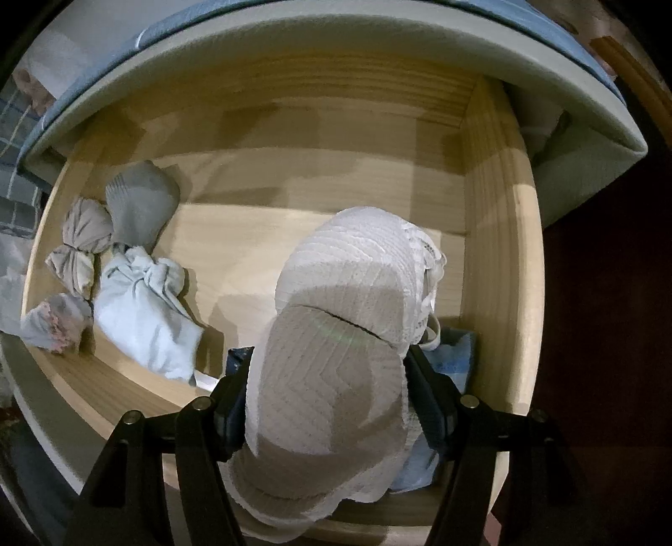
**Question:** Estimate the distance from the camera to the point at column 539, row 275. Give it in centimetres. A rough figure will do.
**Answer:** 8

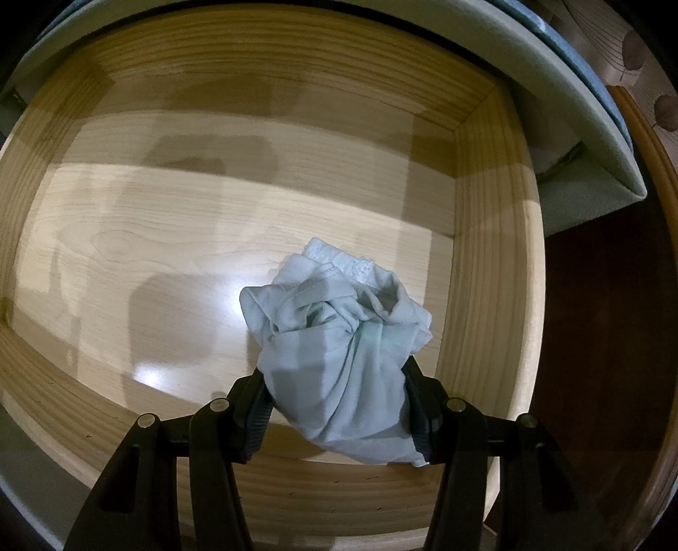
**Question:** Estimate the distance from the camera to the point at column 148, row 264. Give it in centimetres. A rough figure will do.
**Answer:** 17

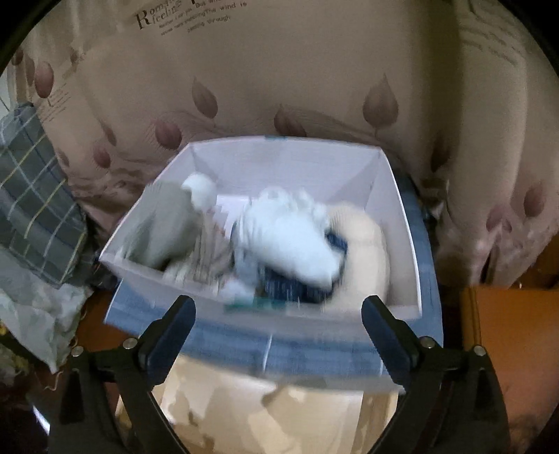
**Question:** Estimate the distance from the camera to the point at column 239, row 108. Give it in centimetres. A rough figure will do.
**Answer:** 32

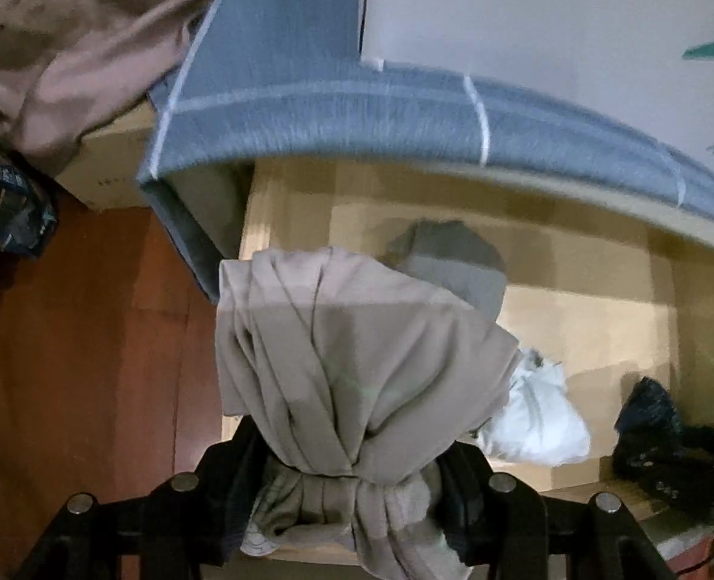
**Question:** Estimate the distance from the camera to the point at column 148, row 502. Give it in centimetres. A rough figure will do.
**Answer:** 6

